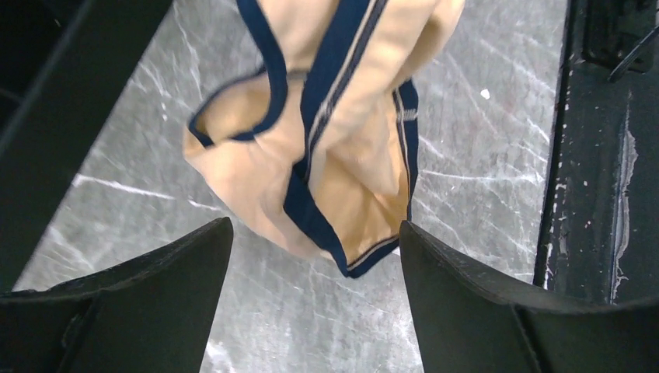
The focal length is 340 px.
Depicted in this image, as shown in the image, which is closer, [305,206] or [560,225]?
[305,206]

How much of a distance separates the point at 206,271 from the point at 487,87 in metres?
0.321

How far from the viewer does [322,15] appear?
0.107 m

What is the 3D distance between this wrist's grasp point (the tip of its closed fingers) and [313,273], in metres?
0.151

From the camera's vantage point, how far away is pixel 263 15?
109 millimetres

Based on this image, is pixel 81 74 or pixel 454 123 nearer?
pixel 81 74

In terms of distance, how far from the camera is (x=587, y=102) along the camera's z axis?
0.337 m

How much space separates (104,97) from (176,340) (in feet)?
0.874

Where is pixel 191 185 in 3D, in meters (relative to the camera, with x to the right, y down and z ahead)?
(-0.120, -0.003, 0.293)

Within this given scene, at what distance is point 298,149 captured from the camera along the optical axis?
0.163 m

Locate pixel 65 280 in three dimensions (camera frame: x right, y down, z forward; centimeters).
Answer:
(-21.6, 7.5, 27.3)

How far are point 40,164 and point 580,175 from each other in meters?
0.465

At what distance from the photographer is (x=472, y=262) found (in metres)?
0.097

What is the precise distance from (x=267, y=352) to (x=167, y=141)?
0.202m

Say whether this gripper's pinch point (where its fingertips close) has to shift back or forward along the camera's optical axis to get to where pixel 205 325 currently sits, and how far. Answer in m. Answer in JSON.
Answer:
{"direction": "back", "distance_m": 0.029}

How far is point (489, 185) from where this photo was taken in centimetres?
31.6

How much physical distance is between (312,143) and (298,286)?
185 millimetres

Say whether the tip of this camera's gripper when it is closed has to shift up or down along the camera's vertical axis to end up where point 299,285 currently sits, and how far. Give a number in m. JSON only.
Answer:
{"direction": "down", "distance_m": 0.066}

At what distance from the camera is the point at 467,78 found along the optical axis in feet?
1.091

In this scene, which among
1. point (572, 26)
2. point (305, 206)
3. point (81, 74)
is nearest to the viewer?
point (305, 206)

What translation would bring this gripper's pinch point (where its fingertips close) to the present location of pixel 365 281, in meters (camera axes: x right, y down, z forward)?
(0.038, 0.064, 0.143)

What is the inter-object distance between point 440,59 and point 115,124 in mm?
312

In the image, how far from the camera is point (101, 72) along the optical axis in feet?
0.879

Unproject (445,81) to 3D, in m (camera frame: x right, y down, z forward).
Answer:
(0.115, -0.105, 0.330)

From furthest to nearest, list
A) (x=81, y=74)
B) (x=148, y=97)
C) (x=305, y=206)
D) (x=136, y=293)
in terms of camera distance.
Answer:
(x=148, y=97)
(x=81, y=74)
(x=305, y=206)
(x=136, y=293)

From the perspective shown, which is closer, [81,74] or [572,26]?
[81,74]

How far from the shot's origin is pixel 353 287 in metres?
0.291
